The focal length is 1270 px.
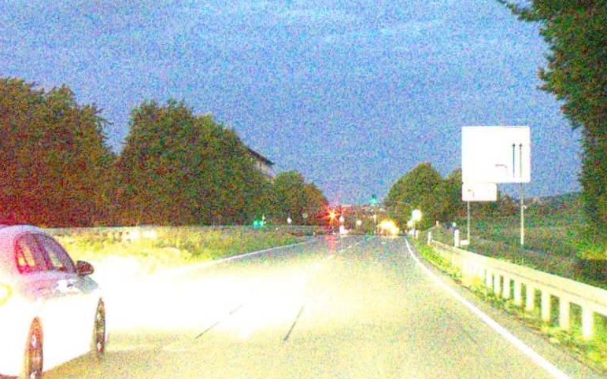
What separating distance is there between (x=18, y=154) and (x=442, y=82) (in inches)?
1110

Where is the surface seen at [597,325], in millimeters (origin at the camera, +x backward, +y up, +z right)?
(-17623, -1824, 4133)

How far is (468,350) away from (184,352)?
3.29 m

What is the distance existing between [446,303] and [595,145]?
899 centimetres

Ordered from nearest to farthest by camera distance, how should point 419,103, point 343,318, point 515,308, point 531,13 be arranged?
point 343,318, point 515,308, point 531,13, point 419,103

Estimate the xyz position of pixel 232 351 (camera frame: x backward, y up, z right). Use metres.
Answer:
(-14.49, -1.76, -0.80)

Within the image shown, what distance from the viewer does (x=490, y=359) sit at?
13911 mm

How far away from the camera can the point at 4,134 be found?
6613 cm

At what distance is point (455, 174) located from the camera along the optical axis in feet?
157

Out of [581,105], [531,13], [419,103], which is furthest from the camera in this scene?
[419,103]

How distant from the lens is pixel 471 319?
19.4 m

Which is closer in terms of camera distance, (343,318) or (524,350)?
(524,350)

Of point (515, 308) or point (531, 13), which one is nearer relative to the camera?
point (515, 308)

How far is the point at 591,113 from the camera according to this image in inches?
1144

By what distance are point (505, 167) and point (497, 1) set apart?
750 inches

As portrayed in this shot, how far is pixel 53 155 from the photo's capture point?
79687 mm

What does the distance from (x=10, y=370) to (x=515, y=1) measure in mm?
21014

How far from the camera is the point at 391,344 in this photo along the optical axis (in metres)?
15.6

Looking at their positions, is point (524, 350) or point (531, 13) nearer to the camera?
point (524, 350)

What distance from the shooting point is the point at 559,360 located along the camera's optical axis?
13878 millimetres

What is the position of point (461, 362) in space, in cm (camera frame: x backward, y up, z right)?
(-1354, -178, 169)

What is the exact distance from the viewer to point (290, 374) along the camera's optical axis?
41.2 ft

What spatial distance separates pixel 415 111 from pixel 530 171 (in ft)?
15.8
